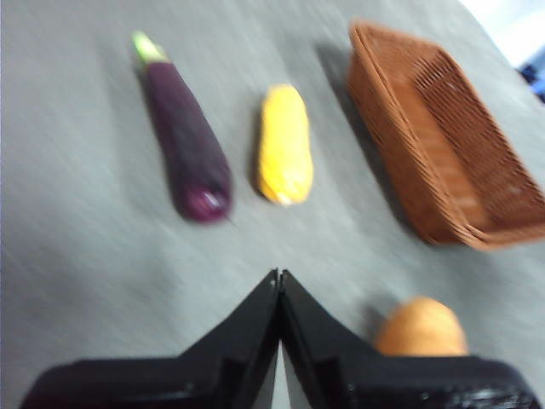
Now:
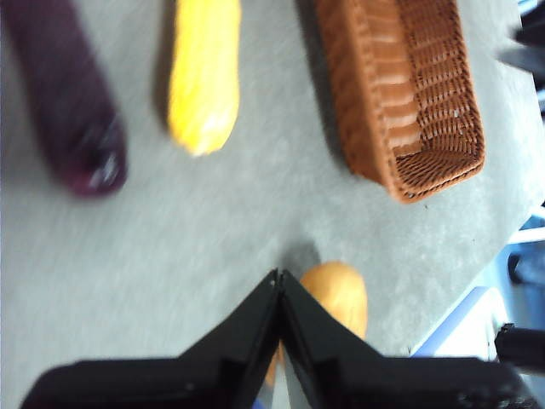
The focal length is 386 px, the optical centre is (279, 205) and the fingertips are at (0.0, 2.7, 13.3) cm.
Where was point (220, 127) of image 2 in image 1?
[302, 182]
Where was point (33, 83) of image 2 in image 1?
[170, 144]
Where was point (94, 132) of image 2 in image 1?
[211, 174]
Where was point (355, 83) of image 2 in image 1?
[408, 160]
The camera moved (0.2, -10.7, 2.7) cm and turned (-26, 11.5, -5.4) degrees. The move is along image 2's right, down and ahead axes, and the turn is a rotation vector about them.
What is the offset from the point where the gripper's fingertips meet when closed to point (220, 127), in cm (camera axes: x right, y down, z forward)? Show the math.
Same point in image 1: (302, 182)
Lens distortion: small
Without the rotation = (302, 182) rotated by (26, -11.5, 5.4) degrees = (232, -15)
Disparity in y = -15 − 127 = -142 px
Pixels from centre = -15 − 205 = -220 px
Depth = (focal length × move down − pixels from centre × move ahead) ÷ disparity = (386 × (-10.7) − (-220) × 2.7) ÷ (-142) = (-4130.2 − (-594)) ÷ (-142) = -3536.2 ÷ (-142) = 24.9 cm
Right of the camera = (x − centre x) × depth ÷ focal length = (220 − 279) × 24.9 ÷ 386 = -3.8 cm
Down from the camera = (y − centre y) × depth ÷ focal length = (127 − 205) × 24.9 ÷ 386 = -5.0 cm
From the fingertips = (right, down, depth) − fingertips = (-3.8, -5.0, 24.9) − (0.0, 2.7, 13.3) = (-3.8, -7.7, 11.6) cm
Between the fingers? no
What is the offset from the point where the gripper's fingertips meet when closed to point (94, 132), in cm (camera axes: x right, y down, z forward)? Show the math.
Same point in image 1: (211, 174)
Lens distortion: small
Without the rotation = (211, 174) rotated by (26, -11.5, 5.4) degrees = (120, -45)
Disparity in y = -45 − 132 = -177 px
Pixels from centre = -45 − 205 = -250 px
Depth = (focal length × move down − pixels from centre × move ahead) ÷ disparity = (386 × (-10.7) − (-250) × 2.7) ÷ (-177) = (-4130.2 − (-675)) ÷ (-177) = -3455.2 ÷ (-177) = 19.5 cm
Right of the camera = (x − centre x) × depth ÷ focal length = (94 − 279) × 19.5 ÷ 386 = -9.3 cm
Down from the camera = (y − centre y) × depth ÷ focal length = (132 − 205) × 19.5 ÷ 386 = -3.7 cm
From the fingertips = (right, down, depth) − fingertips = (-9.3, -3.7, 19.5) − (0.0, 2.7, 13.3) = (-9.3, -6.4, 6.2) cm
Between the fingers? no
